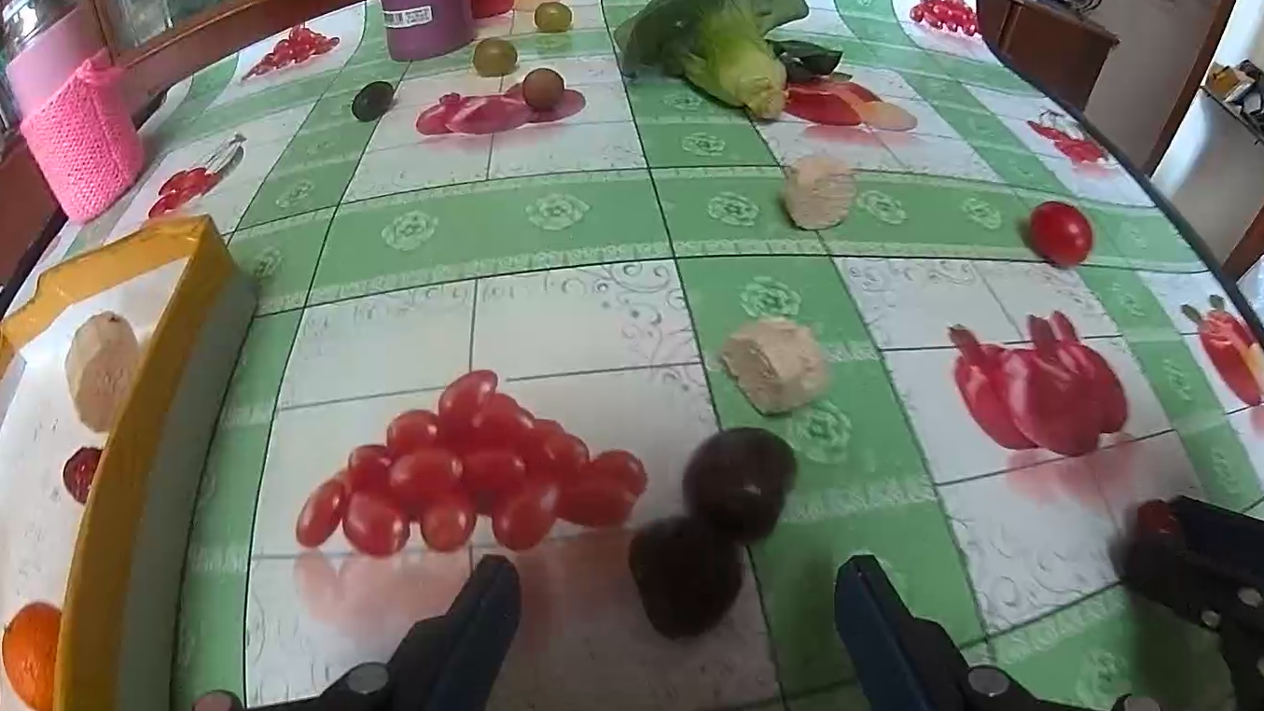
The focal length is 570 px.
**Question:** Before I do anything, I need to know how wide the dark round fruit at [738, 477] is. Answer in m. Tell me briefly.
**Answer:** It measures about 0.023 m.

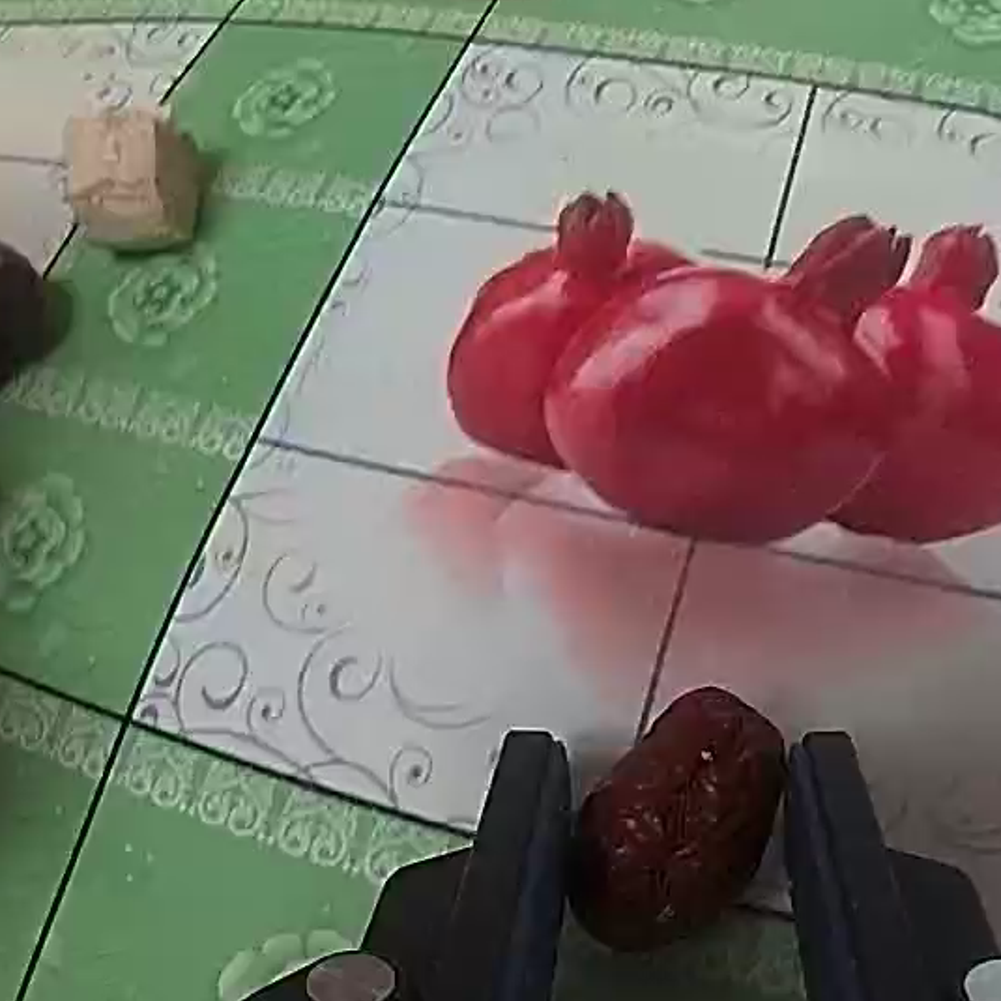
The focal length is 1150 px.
**Question:** Before I do anything, I need to know how wide the wrinkled red date at [676, 820] is. Answer in m. Tell me briefly.
**Answer:** It measures about 0.019 m.

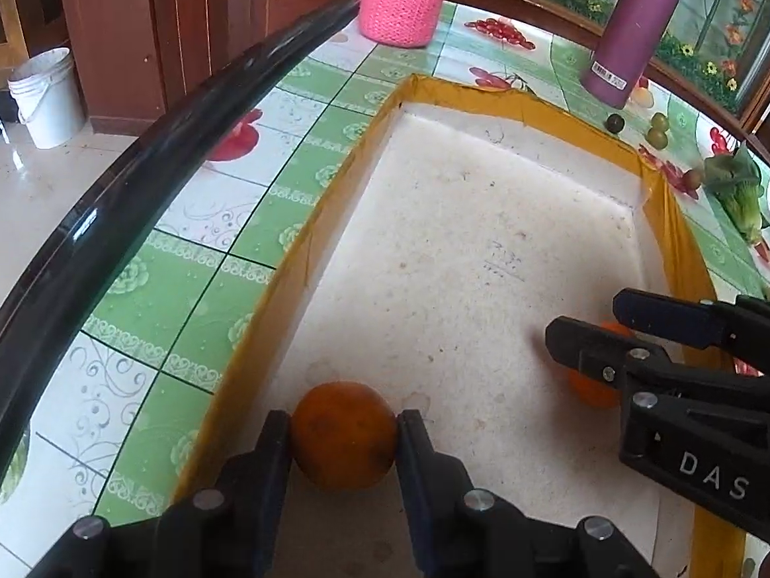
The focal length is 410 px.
**Question:** Before I do anything, I need to know how wide the brighter orange at [345, 430] is. Answer in m. Tell me briefly.
**Answer:** It measures about 0.029 m.

